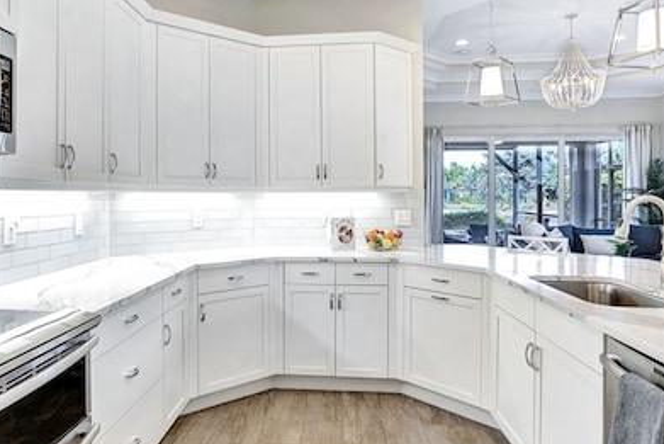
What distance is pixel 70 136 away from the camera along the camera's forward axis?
201 cm

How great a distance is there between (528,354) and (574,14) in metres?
4.33

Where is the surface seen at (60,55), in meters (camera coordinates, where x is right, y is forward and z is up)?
(-1.09, 1.92, 0.67)

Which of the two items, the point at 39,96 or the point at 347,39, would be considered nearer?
the point at 39,96

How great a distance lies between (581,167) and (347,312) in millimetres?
6431

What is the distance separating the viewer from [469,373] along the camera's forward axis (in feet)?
10.0

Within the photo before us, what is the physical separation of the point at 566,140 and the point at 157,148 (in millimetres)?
7160

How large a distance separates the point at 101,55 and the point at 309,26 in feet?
6.49

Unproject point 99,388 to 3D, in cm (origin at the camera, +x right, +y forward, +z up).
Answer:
(-86, 182, -61)

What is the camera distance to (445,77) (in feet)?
24.1

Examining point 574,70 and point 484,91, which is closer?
point 484,91

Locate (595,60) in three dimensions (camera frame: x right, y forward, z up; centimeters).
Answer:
(349, 716, 218)

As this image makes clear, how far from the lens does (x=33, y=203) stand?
86.8 inches

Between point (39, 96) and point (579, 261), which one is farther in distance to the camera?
point (579, 261)

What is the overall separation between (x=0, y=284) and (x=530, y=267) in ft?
8.43

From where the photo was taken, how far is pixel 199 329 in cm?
297

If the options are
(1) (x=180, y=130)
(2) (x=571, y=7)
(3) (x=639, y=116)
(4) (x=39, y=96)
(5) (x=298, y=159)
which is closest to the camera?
(4) (x=39, y=96)

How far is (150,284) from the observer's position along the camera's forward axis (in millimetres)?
2247

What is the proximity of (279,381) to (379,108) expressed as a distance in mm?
2004

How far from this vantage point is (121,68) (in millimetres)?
2480

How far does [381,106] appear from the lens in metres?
3.65

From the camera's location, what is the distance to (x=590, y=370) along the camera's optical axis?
185 centimetres

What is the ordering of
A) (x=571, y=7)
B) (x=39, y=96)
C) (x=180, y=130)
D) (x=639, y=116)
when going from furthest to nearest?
(x=639, y=116) → (x=571, y=7) → (x=180, y=130) → (x=39, y=96)
